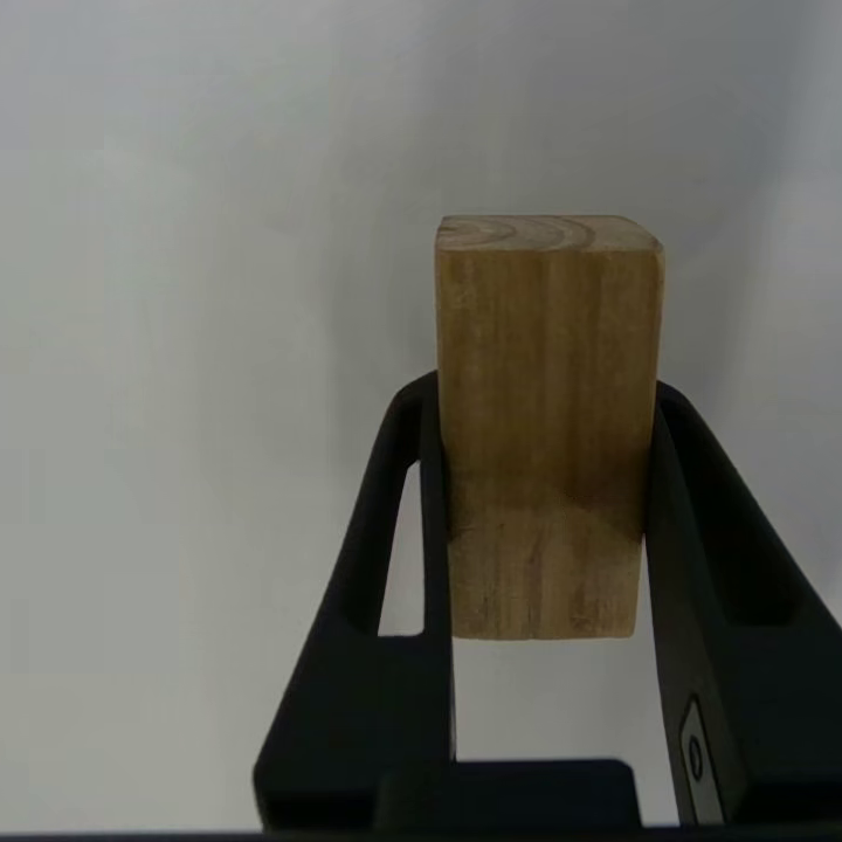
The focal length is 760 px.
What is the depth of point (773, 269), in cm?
13.2
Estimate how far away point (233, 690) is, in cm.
17.4
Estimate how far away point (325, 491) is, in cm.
15.1
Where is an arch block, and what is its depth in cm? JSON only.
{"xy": [546, 385], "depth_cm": 9.8}
